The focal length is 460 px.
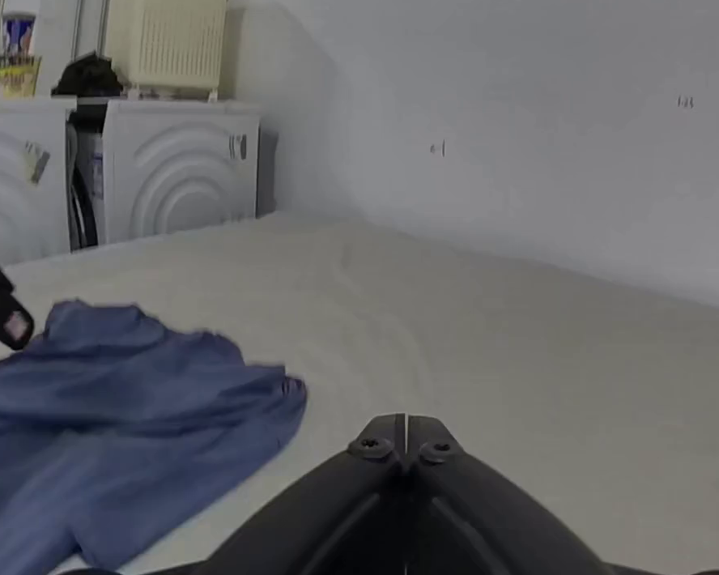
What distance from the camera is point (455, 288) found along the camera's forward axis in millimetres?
869

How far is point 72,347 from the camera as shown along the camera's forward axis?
519mm

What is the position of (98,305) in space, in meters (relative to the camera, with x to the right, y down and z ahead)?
(-0.420, 0.041, 0.673)

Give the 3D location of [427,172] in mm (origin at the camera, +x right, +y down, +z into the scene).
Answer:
(193, -327, 1267)

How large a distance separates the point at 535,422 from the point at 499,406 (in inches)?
1.81

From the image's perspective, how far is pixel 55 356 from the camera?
19.58 inches

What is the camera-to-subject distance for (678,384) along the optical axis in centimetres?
53.5

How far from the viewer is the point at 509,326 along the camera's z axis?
0.715 m

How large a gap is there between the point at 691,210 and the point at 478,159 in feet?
1.879

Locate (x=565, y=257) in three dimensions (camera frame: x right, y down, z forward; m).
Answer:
(0.527, -0.066, 1.099)

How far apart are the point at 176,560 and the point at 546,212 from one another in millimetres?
1086

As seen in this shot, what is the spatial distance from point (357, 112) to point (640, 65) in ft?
2.756

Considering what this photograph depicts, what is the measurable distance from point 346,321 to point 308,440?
0.890 ft

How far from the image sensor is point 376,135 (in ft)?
4.386

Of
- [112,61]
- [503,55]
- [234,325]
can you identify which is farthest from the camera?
[112,61]

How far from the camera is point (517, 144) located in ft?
3.599

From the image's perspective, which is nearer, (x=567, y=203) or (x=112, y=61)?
(x=567, y=203)

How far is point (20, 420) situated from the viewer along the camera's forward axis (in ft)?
1.259

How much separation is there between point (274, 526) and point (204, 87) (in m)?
1.658

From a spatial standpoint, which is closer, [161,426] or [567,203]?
[161,426]

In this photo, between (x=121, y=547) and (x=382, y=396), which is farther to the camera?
(x=382, y=396)

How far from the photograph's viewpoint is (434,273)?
0.948 meters

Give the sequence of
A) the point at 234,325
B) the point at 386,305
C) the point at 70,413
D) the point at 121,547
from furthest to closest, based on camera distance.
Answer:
the point at 386,305 > the point at 234,325 > the point at 70,413 > the point at 121,547
